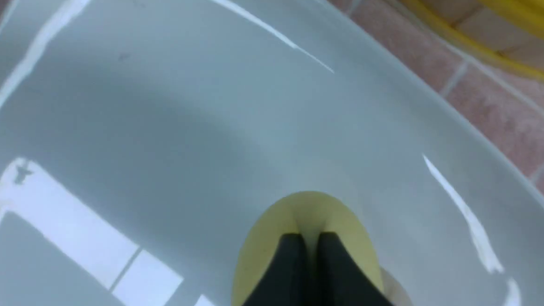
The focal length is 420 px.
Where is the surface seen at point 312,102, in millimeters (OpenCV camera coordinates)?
(17, -22, 182)

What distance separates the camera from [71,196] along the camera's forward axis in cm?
20.9

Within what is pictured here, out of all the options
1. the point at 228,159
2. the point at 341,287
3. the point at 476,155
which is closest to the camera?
the point at 341,287

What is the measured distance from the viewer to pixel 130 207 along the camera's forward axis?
204 mm

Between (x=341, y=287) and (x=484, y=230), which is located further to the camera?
(x=484, y=230)

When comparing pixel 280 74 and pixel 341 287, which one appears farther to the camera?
pixel 280 74

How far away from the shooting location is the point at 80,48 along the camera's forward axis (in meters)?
0.198

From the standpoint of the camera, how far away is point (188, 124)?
19.4 centimetres

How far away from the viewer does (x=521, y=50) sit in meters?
0.156

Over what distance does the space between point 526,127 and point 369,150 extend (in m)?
0.067

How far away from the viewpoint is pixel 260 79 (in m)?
0.185

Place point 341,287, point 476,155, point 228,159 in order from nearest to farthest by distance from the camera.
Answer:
1. point 341,287
2. point 476,155
3. point 228,159

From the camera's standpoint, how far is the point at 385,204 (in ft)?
0.596

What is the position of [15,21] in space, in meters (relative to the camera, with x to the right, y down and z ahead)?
(-0.118, -0.061, 0.201)

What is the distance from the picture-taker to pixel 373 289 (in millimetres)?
83

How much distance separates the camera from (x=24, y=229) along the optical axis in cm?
21.5

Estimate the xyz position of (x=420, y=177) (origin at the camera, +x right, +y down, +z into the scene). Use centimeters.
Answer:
(6.2, 1.1, 17.6)

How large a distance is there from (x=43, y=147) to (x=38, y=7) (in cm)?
6.4

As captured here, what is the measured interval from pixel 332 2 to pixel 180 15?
0.218 ft

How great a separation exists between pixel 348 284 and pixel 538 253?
13.6 centimetres

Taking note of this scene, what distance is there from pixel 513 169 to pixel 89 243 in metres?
0.196

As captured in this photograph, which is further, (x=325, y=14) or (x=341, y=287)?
(x=325, y=14)
